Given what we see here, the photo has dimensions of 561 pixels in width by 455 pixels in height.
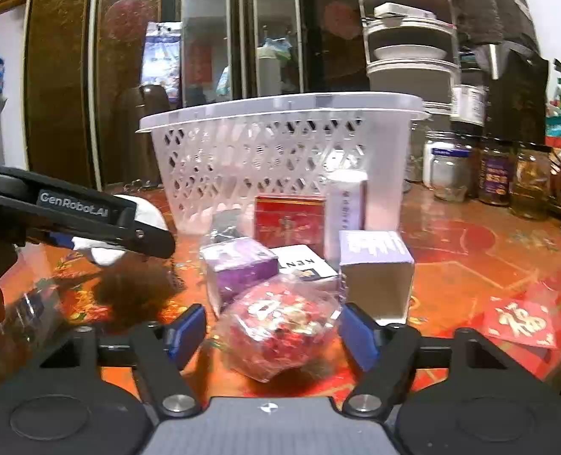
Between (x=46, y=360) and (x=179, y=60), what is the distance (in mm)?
1267

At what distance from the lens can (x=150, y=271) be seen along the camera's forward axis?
9.81 inches

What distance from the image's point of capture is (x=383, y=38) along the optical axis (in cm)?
61.6

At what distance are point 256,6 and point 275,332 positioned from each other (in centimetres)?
146.3

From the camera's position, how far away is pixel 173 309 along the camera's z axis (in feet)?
0.639

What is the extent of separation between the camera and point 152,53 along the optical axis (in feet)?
3.380

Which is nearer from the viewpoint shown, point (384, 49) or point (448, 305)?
point (448, 305)

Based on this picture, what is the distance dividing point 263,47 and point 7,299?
53.29 inches

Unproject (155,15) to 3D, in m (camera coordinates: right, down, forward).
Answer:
(-0.512, -0.881, 1.019)

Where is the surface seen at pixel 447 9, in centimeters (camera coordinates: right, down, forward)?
(40.3, -52.7, 54.8)

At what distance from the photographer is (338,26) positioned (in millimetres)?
1286

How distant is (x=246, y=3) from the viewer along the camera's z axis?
1137mm

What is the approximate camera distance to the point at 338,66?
1.354 meters

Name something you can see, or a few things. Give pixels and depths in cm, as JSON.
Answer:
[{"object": "red crinkly packet", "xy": [282, 329], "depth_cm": 10.9}]

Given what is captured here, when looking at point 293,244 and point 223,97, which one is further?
point 223,97

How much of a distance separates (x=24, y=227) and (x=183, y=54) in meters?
1.243

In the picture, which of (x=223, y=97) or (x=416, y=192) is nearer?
(x=416, y=192)

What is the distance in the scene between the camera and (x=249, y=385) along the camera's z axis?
0.429ft
